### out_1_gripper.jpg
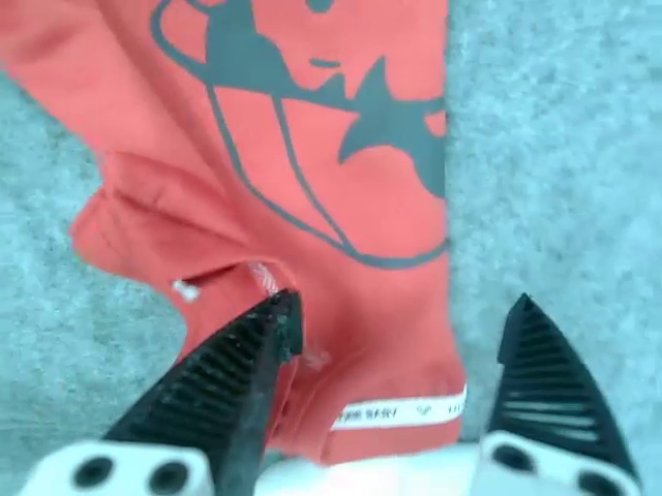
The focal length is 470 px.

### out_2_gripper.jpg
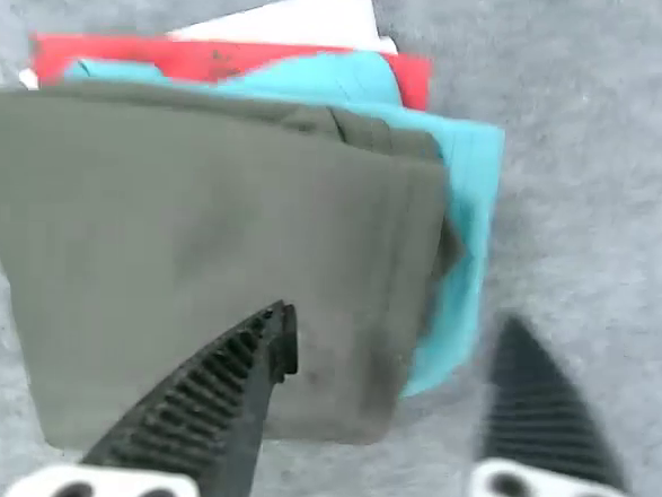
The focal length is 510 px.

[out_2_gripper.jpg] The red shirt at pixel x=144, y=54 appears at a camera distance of 24.0 cm.
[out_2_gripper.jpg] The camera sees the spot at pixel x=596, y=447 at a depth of 8.5 cm.
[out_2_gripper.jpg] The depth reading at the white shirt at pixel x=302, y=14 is 26.0 cm.
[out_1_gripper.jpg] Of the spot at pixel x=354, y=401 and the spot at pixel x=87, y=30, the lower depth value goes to the spot at pixel x=87, y=30.
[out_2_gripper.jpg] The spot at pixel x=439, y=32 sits 27.0 cm from the camera.
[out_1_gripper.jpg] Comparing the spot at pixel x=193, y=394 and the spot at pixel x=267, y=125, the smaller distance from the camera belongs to the spot at pixel x=193, y=394.
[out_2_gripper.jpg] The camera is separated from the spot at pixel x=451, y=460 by 27.6 cm.
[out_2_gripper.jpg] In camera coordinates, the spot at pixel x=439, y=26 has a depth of 27.0 cm.
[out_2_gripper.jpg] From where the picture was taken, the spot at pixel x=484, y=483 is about 7.7 cm away.
